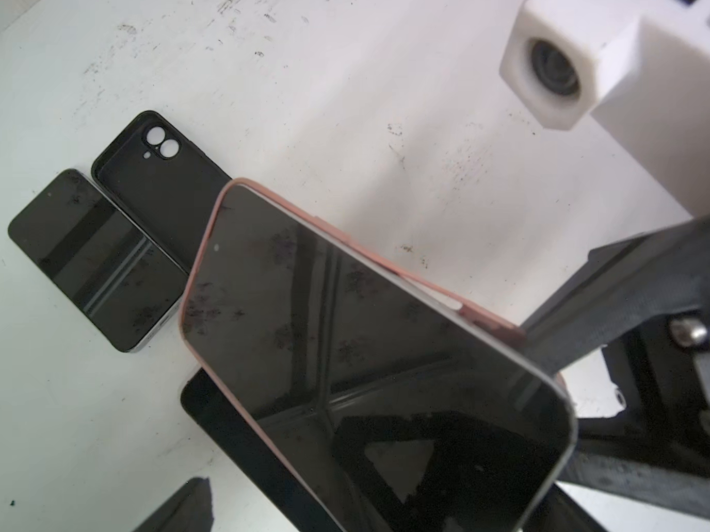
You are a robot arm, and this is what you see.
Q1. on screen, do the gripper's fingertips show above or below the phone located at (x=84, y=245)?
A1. Below

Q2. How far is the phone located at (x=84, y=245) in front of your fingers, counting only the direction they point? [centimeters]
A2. About 20.2 cm

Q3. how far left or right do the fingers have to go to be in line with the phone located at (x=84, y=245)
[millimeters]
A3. 219 mm to the left

